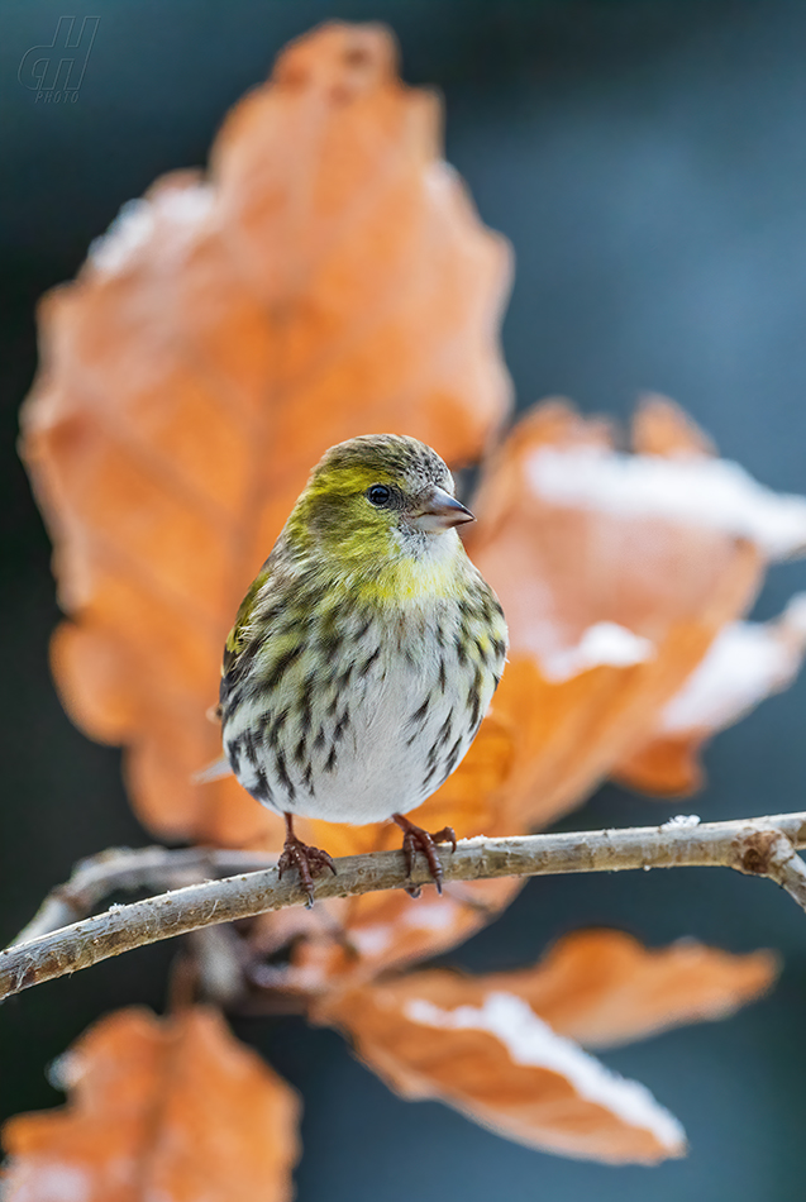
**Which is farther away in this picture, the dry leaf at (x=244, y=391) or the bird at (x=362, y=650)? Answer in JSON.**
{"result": "dry leaf"}

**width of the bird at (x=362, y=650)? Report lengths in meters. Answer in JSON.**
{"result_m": 0.046}

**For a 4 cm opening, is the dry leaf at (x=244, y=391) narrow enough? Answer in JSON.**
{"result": false}

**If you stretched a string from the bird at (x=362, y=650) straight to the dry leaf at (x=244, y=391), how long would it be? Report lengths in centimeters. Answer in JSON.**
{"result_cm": 8.3}

